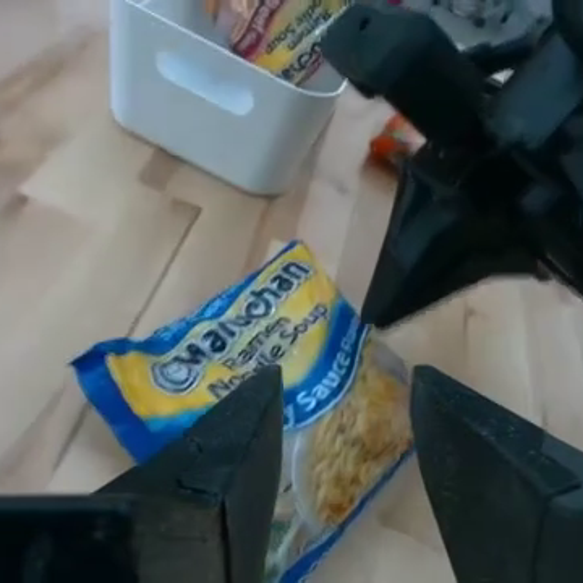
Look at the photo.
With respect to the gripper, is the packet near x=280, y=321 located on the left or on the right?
Left.
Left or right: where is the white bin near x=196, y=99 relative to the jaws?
Left.
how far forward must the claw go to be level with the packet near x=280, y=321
11.6 cm.
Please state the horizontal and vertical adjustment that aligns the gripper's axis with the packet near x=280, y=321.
1.9 cm to the left; 3.3 cm down.
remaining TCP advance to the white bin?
21.5 cm.
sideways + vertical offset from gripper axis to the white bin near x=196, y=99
6.9 cm to the left; 5.9 cm up.
